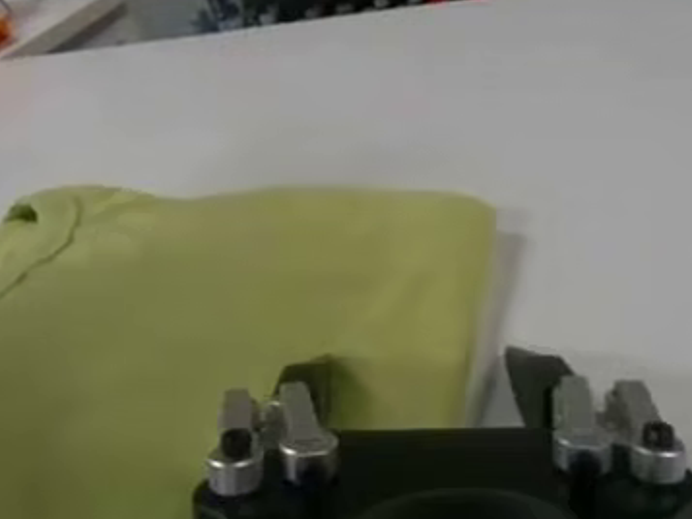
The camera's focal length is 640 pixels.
**Question:** What's the camera's distance to the spot at 691,384 (millimeters)? Digits only.
**Answer:** 210

**Question:** From this vantage point, how far off is the spot at 223,252 (millimeters)? Digits only.
**Answer:** 309

**Question:** Find the real distance, not the image one, between the spot at 223,252 and the spot at 691,384. Answer in millimeters. Digits only.
**Answer:** 206

**Question:** Depth estimate for the spot at 361,202, please. Answer in millimeters. Digits only.
**Answer:** 308

**Question:** Tell me how far into the scene the spot at 103,82 sits, measured from the camera. Answer in millimeters. Digits only.
**Answer:** 593

